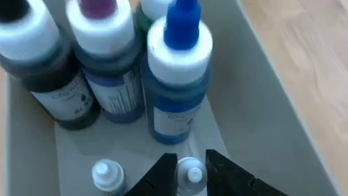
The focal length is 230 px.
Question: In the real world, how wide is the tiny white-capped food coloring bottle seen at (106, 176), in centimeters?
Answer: 2.0

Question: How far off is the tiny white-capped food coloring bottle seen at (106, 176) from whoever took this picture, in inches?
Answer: 5.2

